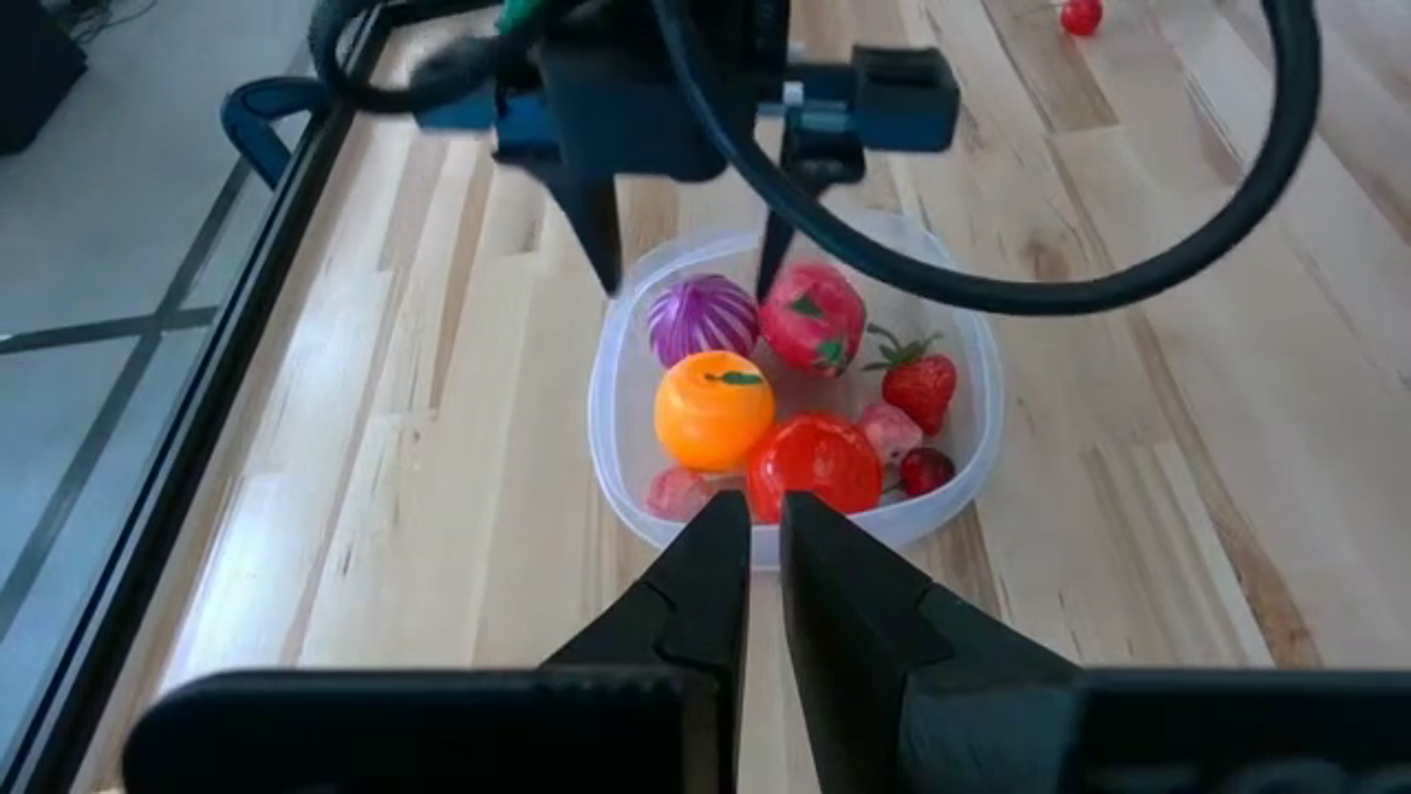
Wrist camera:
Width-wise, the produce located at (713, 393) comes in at 48 millimeters.
